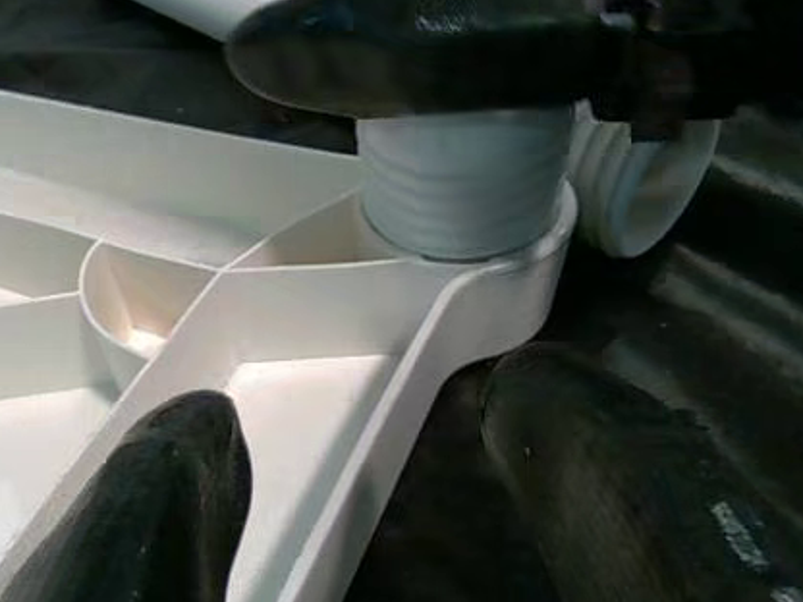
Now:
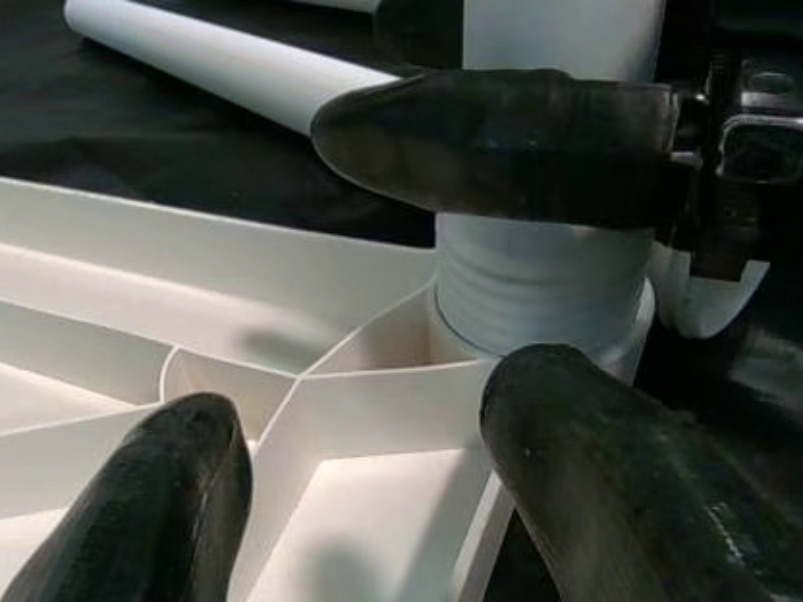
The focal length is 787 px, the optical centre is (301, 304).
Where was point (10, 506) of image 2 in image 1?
out of view
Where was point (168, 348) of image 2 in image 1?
[91, 241]
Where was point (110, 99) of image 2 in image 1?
[58, 15]
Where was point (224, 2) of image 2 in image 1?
out of view
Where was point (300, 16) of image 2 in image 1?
out of view
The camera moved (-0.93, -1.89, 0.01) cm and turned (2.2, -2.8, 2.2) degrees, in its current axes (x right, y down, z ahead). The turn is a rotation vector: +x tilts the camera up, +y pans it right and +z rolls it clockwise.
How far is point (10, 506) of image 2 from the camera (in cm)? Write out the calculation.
Same point in image 1: out of view, so can't triangulate
Depth by eye ~ 20.8 cm
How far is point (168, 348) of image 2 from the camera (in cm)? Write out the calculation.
Same point in image 1: (91, 241)
Lens distortion: small
With the camera's turn undone = (91, 241) rotated by (-2.2, 2.8, -2.2) degrees = (130, 279)
Parallax in y = 279 - 348 = -69 px
Pixels from centre = 279 - 304 = -25 px
Depth = (focal length * move down - pixels from centre * move ahead) / parallax = (787 * (-1.89) - (-25) * 0.01) / (-69) = (-1487.43 - (-0.25)) / (-69) = -1487.18 / (-69) = 21.6 cm
